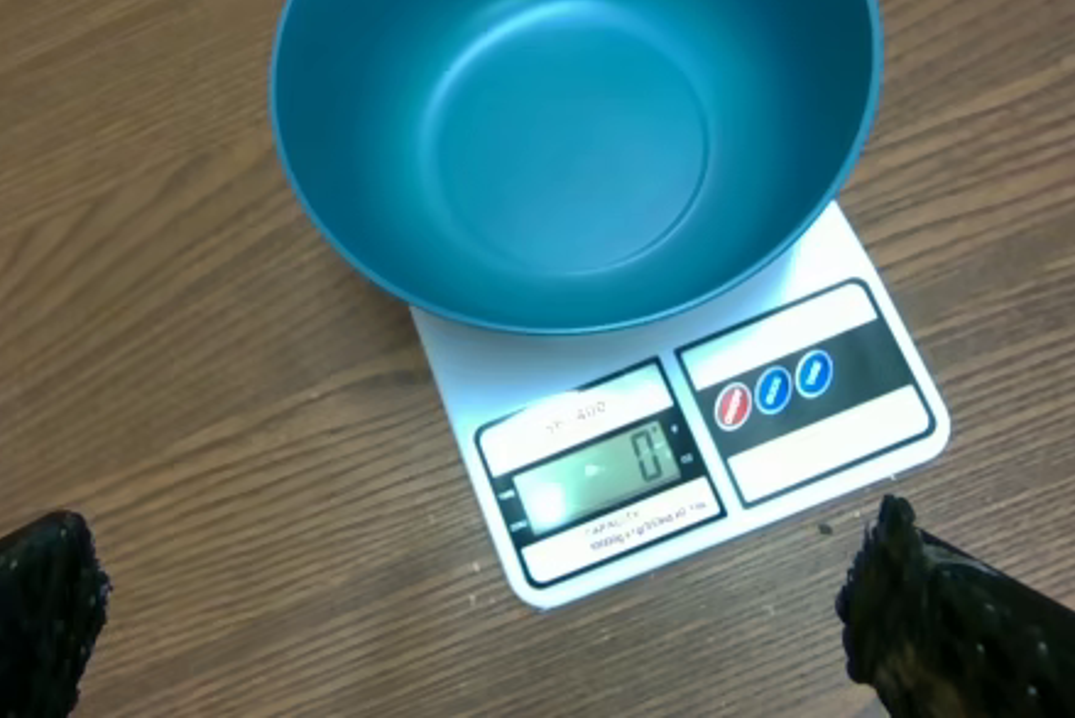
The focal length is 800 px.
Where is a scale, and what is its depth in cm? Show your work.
Location: (652, 437)
Endpoints: (465, 466), (894, 313)
Span in the image = √((894 − 465)² + (466 − 313)²) = 455 px
Physical span ≈ 15.2 cm
Depth = focal length × physical span ÷ span in the image = 800 × 15.2 ÷ 455 = 26.7 cm
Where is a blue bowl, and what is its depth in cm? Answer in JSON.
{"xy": [581, 42], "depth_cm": 29.1}
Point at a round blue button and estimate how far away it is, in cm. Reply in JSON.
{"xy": [816, 371], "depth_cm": 26.3}
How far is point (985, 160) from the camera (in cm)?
29.5
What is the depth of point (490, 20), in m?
0.294
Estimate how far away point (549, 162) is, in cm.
28.1
